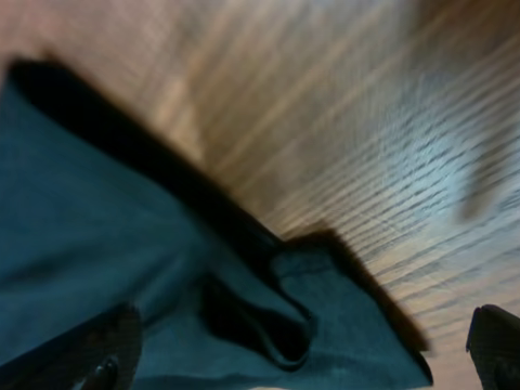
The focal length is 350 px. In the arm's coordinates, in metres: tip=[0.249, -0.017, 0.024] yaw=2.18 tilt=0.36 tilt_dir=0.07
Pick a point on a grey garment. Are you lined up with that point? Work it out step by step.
Grey garment: at (83, 242)
Spot straight below the gripper: (325, 227)
Gap right in the image ≈ -0.101 m
Gap up in the image ≈ -0.024 m
Image right, in the arm's axes = (cos(yaw), sin(yaw)) = (cos(2.18), sin(2.18)) = (-0.572, 0.820)
Image up, in the arm's axes = (-sin(yaw), cos(yaw)) = (-0.820, -0.572)
Move = gap right × image right + gap up × image up = -0.101 × (-0.572, 0.820) + (-0.024) × (-0.820, -0.572) = (0.077, -0.069) m
Goal = tip + move = (0.249, -0.017) + (0.077, -0.069) = (0.326, -0.086) m
Length of the move = √(0.077² + (-0.069)²) = 0.103 m
Lined up (within 0.02 m)? 0.103 ≥ 0.02, so no
